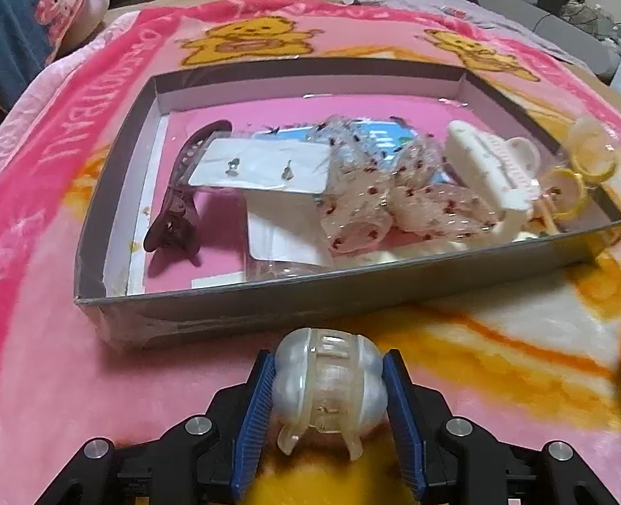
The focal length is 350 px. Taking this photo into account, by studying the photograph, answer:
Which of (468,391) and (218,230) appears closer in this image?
(468,391)

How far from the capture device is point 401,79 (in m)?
0.297

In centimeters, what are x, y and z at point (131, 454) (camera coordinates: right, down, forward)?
(-4.6, 5.0, 6.9)

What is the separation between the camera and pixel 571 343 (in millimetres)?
142

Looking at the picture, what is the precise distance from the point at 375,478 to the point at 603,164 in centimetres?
23.2

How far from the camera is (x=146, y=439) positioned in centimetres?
10.8

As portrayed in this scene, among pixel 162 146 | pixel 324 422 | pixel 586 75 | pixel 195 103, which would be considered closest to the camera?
pixel 324 422

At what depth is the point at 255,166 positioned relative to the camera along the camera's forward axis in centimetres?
15.5

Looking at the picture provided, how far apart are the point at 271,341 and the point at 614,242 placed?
0.898 feet

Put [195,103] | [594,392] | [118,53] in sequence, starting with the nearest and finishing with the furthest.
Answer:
[594,392]
[195,103]
[118,53]

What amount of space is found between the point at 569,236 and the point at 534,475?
132 millimetres

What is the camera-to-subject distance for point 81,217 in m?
0.188

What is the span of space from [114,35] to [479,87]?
1.732 ft

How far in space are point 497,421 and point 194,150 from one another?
7.54 inches

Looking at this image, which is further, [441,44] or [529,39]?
[529,39]

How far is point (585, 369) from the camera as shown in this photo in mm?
130

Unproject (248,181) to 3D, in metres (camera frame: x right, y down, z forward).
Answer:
(-0.028, -0.032, 0.151)

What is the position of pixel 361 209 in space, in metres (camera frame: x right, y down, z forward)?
(0.023, -0.019, 0.154)

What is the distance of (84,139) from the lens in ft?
0.820

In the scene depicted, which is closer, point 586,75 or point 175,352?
point 175,352

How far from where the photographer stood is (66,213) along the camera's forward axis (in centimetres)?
19.0

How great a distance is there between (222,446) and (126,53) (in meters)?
0.527

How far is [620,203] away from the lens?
0.780ft
